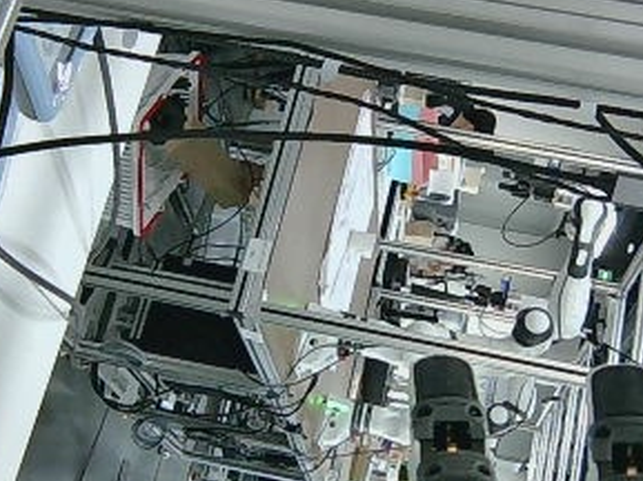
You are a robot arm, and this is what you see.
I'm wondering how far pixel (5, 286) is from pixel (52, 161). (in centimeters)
13.8 centimeters
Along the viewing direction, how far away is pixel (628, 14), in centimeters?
49.7 centimeters
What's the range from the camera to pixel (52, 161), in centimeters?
106.7 centimeters
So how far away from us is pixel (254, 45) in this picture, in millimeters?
524 millimeters
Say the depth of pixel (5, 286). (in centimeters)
102.0 centimeters
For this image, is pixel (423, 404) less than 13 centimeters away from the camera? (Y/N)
N
